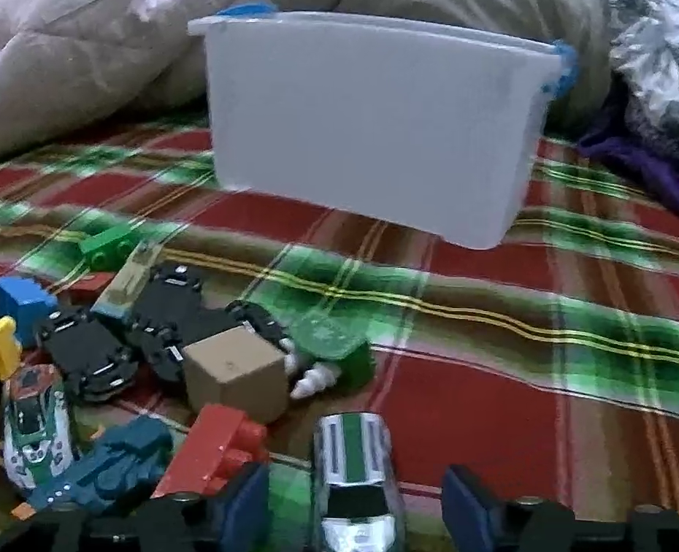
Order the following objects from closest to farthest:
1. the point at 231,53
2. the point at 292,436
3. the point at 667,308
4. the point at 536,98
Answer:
the point at 292,436 < the point at 667,308 < the point at 536,98 < the point at 231,53

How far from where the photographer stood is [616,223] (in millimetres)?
422

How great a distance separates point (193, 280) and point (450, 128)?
185mm

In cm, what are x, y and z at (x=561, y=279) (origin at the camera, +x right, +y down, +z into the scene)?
(13.8, 0.0, 32.2)

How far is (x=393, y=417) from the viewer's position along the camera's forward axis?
8.21 inches

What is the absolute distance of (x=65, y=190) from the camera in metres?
0.448

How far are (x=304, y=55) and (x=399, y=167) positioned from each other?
0.101 meters

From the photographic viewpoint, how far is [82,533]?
75 mm

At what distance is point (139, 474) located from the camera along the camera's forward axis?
0.532 ft

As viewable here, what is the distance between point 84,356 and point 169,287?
0.061 meters

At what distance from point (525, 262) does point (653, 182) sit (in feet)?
0.894

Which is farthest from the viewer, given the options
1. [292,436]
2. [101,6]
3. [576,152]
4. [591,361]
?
[576,152]

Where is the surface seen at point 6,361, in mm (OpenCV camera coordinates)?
(-138, 31, 193)

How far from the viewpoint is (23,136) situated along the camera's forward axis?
574 mm

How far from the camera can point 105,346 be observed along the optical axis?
0.728 feet

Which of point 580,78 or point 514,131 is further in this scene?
point 580,78

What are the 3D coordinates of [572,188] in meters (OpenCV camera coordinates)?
(0.225, -0.090, 0.494)

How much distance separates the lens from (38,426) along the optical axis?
0.172 m

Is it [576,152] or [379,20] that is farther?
[576,152]

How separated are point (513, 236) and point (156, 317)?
0.253m

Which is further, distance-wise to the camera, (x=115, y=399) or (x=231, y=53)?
(x=231, y=53)

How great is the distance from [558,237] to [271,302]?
22.4 centimetres

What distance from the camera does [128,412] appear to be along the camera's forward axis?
205mm
